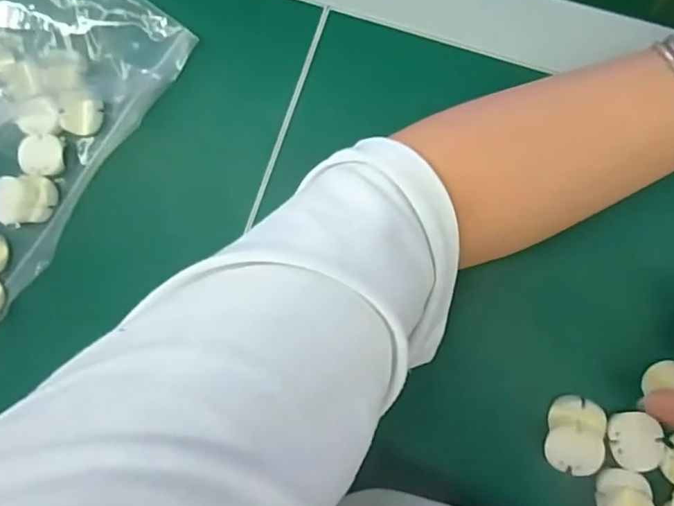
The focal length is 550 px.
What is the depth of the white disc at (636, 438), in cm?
27.1
